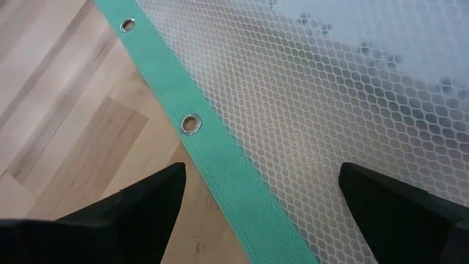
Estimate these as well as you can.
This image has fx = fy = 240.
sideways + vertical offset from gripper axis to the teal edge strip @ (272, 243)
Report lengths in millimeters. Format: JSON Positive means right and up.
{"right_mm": 8, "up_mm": -38}

